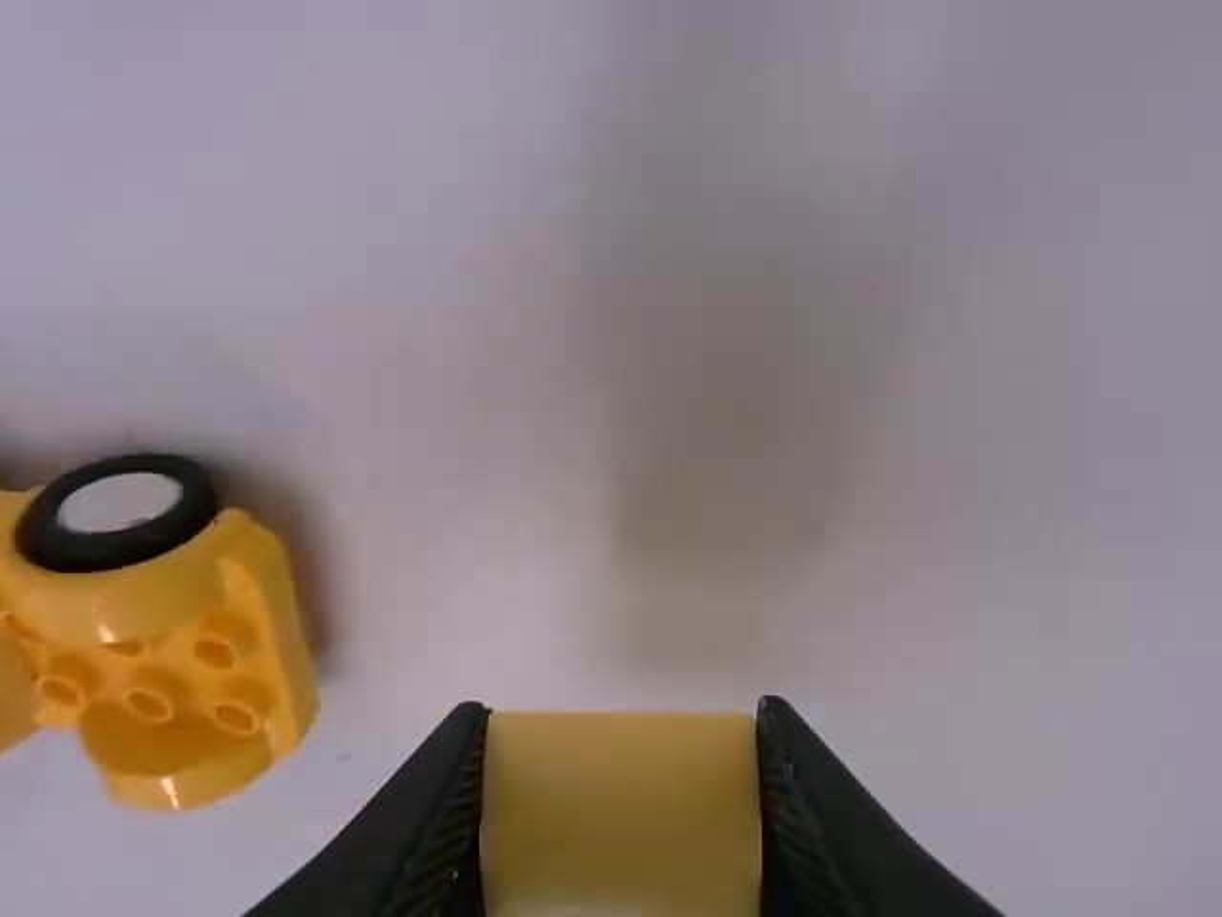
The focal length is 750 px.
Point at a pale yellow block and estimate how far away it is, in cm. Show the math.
Location: (617, 812)
Endpoints: (484, 814), (758, 814)
Apparent span = 758 - 484 = 274 px
Actual span ≈ 3.0 cm
Depth = focal length × actual span / apparent span = 750 × 3.0 / 274 = 8.2 cm
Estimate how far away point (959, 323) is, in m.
0.101
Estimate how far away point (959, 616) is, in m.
0.130
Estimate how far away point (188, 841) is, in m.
0.198
